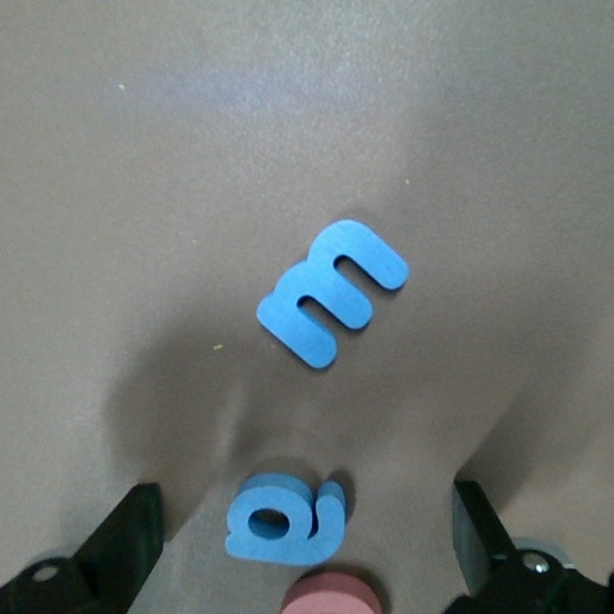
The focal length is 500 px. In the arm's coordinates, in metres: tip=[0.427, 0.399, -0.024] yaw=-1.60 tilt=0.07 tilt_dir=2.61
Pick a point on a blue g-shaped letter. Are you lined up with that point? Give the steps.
Blue g-shaped letter: pixel (288, 518)
Where the gripper would land: (307, 489)
Offset right in the picture ≈ -0.004 m
Offset up in the picture ≈ 0.001 m
Picture right, in the arm's axes = (cos(yaw), sin(yaw)) = (cos(-1.60), sin(-1.60)) = (-0.029, -1.000)
Picture up, in the arm's axes = (-sin(yaw), cos(yaw)) = (1.000, -0.029)
Move = offset right * picture right + offset up * picture up = -0.004 * (-0.029, -1.000) + 0.001 * (1.000, -0.029) = (0.001, 0.004) m
New position = tip + move = (0.427, 0.399) + (0.001, 0.004) = (0.428, 0.403) m
Length of the move = sqrt(0.001^2 + 0.004^2) = 0.004 m
Lined up (within 0.02 m)? 0.004 < 0.02, so yes
